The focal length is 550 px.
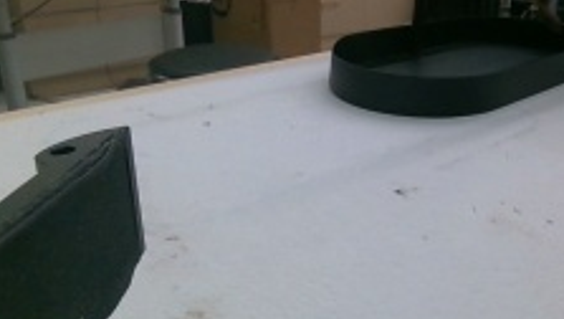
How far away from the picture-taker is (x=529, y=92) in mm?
414

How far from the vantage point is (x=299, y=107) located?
409 millimetres

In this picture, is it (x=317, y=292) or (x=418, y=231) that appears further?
(x=418, y=231)

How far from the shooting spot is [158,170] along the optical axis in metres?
0.318

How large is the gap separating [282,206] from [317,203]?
0.058 ft

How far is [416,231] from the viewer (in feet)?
0.813

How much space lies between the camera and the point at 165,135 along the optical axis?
1.195 ft

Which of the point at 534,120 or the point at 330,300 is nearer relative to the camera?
the point at 330,300

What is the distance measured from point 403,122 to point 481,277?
0.572 ft

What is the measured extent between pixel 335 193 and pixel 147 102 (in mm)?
198

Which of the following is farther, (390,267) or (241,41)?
(241,41)

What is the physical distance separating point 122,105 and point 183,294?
23.8cm

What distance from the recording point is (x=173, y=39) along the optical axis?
6.851ft

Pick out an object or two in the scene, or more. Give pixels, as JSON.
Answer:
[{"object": "tray", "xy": [461, 64]}]

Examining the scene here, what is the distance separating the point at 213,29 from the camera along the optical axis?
2754 mm

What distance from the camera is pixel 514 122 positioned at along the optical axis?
0.369m

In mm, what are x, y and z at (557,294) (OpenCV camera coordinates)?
(106, 52, 203)

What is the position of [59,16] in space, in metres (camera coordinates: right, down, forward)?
(-0.759, -0.495, 1.956)
